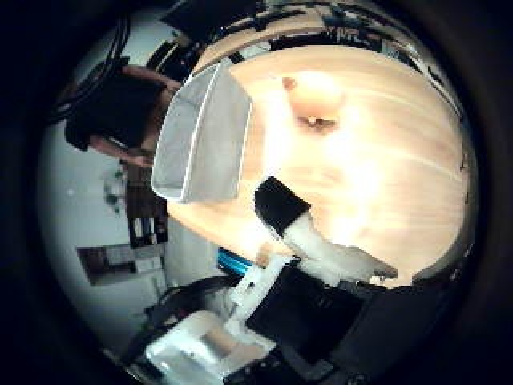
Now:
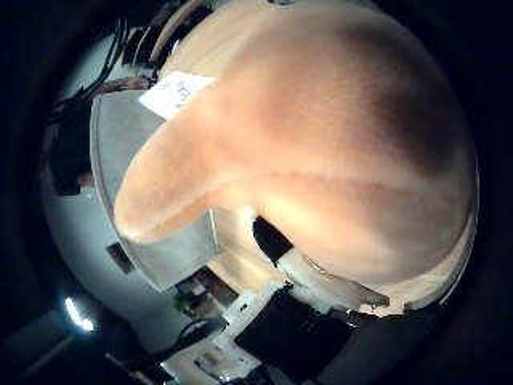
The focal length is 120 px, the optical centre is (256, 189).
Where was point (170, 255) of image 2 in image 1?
[214, 161]
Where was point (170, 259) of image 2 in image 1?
[213, 164]
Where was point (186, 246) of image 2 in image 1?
[225, 164]
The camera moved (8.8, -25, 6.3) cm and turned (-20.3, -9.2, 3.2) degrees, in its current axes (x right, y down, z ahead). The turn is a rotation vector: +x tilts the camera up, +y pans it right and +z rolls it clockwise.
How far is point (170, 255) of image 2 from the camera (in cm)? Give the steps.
Match in image 1: (214, 161)
Lens distortion: too large to triangulate
Depth by eye: about 15.8 cm
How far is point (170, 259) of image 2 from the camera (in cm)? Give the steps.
Match in image 1: (213, 164)
Lens distortion: too large to triangulate
Depth by eye: about 15.9 cm
